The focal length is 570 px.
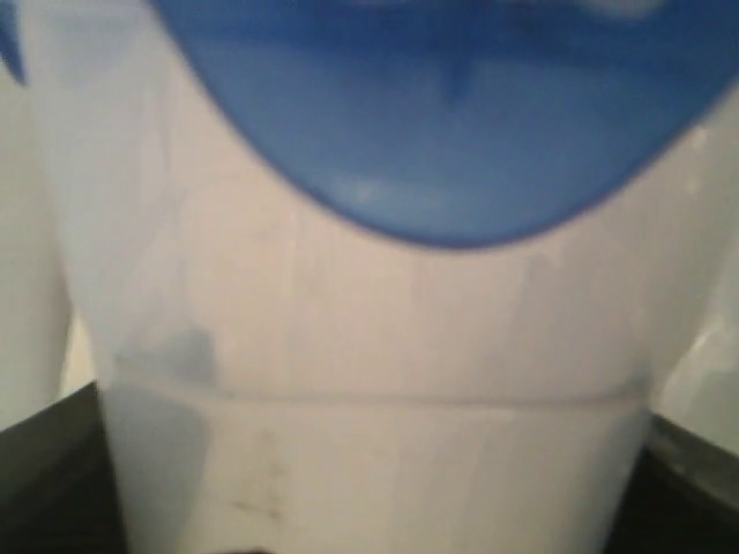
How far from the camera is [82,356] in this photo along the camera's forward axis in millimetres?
420

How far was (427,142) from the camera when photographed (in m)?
0.249

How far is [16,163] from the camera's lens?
423 mm

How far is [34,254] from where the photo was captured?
0.432 m

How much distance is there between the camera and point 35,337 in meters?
0.434

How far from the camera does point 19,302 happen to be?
1.391ft

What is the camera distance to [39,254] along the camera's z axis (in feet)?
1.429

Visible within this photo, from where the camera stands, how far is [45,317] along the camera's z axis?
440 millimetres

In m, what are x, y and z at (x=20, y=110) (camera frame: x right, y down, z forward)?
(-0.257, -0.104, 0.425)

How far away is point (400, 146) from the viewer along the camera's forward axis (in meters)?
0.250
